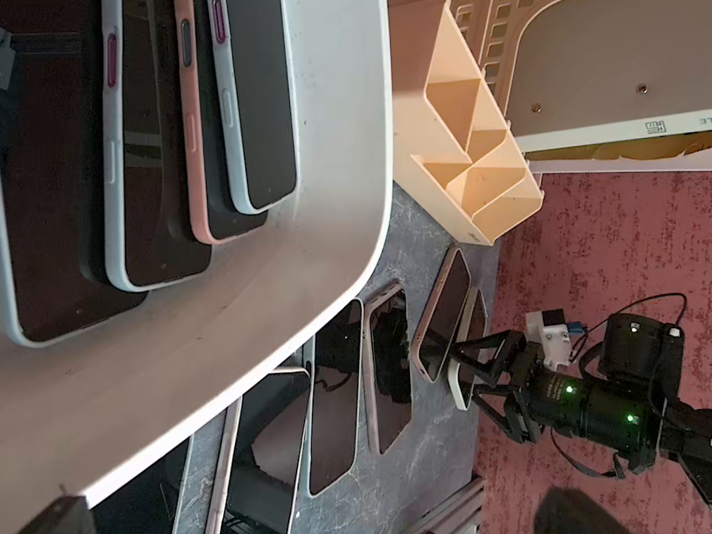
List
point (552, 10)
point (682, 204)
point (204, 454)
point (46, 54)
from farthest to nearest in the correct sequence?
1. point (682, 204)
2. point (552, 10)
3. point (204, 454)
4. point (46, 54)

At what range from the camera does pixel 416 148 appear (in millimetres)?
385

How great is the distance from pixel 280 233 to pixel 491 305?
20.38 inches

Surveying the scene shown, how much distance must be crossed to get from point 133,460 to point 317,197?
206mm

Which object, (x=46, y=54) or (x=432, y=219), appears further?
(x=432, y=219)

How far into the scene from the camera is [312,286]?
28.1 cm

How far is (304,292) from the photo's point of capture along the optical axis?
0.276 metres

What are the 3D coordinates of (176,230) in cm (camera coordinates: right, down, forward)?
(-9.5, -1.8, 24.2)

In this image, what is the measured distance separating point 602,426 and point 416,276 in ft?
0.737

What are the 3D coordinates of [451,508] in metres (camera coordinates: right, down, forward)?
(0.131, 0.316, 0.695)

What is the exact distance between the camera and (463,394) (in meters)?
0.637

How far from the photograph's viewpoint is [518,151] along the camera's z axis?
1.564 ft

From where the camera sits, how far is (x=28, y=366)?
19.6 cm

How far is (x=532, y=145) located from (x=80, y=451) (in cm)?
44.8

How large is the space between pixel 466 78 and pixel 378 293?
196mm

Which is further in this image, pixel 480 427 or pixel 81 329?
pixel 480 427

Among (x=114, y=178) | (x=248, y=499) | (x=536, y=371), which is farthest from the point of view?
(x=536, y=371)

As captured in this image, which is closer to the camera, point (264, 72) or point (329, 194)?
point (264, 72)

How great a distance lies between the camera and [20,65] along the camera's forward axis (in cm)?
16.8

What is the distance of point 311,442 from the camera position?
0.382m

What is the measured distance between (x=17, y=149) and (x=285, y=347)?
0.140 m

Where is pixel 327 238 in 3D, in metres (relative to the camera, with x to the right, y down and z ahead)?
(-0.021, -0.019, 0.318)

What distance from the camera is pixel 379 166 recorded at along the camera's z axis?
31.9 cm
